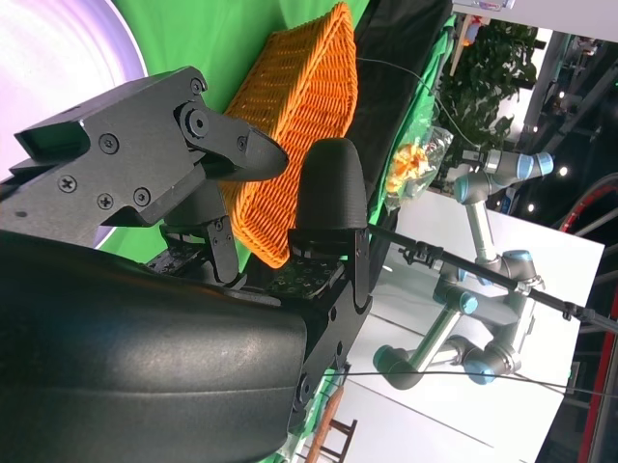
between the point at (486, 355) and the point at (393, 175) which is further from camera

The point at (486, 355)

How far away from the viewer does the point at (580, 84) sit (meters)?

Around 5.42 m

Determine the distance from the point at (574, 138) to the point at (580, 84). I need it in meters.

Around 0.78 m

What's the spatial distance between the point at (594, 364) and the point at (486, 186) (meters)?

Around 3.03 m

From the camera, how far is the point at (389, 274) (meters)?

Around 1.62 m

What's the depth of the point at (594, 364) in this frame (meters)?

Around 3.41 m

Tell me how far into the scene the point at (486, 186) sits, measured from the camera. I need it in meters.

Around 1.51 m

